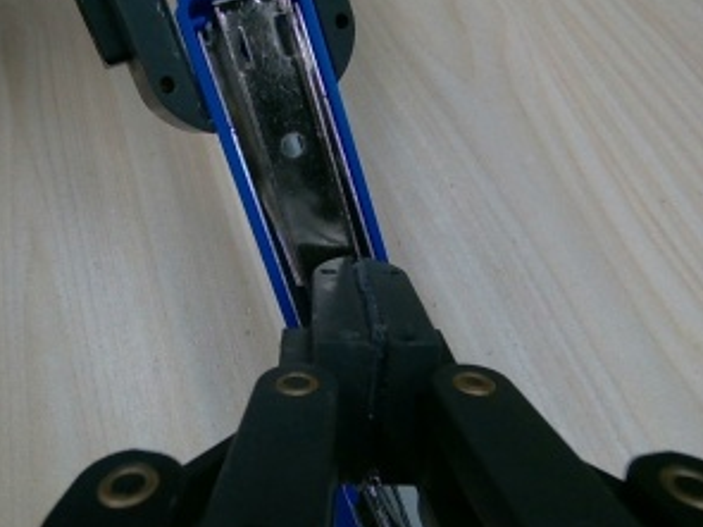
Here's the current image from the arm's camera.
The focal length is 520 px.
Question: Range to pixel (582, 94)?
Answer: 20.3 cm

Question: How far back from the lens is pixel (48, 430)?
Answer: 14.8 cm

Question: So how far away from us is pixel (41, 39) in this picture?
Answer: 20.5 cm

Question: distance camera pixel (265, 282)
Answer: 16.9 cm

Question: Estimate, in the real 3D scene, the distance from pixel (48, 430) to pixel (582, 94).
Answer: 21.9 cm

Question: how far away is pixel (34, 354) from the camera in this shot
Answer: 15.7 cm

Question: Where along the depth axis is pixel (165, 375), counting from the camera?
Answer: 15.6 cm

